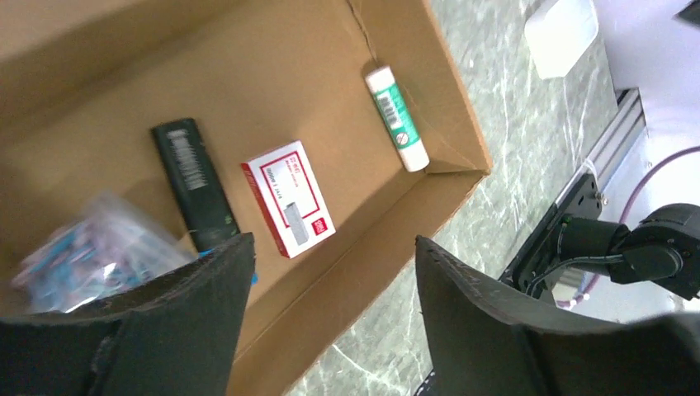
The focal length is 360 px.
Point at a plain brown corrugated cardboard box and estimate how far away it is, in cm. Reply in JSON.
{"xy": [108, 73], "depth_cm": 18.2}
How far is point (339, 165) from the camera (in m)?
0.263
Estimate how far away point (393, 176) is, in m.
0.291
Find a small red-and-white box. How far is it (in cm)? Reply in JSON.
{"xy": [281, 177], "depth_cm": 22.3}
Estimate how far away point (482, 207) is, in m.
0.362
